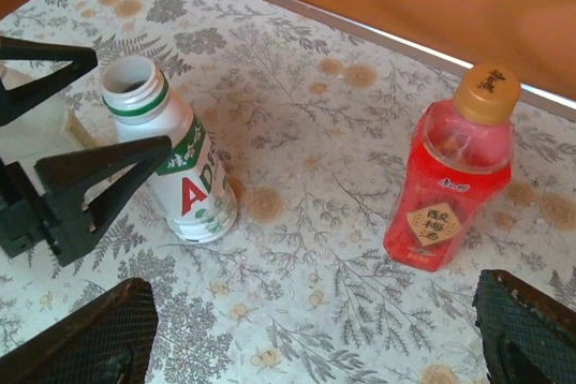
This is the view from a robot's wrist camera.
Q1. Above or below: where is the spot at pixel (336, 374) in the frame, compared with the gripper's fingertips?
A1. The spot at pixel (336, 374) appears below the gripper's fingertips in the frame.

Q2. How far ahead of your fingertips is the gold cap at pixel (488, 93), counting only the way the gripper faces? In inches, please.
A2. About 5.1 inches.

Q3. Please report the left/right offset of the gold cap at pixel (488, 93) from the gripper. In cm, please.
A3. For the gold cap at pixel (488, 93): 8.9 centimeters right.

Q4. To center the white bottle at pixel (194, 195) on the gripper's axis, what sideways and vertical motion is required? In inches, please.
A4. To line the gripper up with the white bottle at pixel (194, 195) in its own frame, it should move 3.6 inches left and 4.2 inches down.

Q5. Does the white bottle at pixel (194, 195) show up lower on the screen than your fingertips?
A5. No.

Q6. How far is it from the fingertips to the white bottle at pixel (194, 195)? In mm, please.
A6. Distance is 251 millimeters.

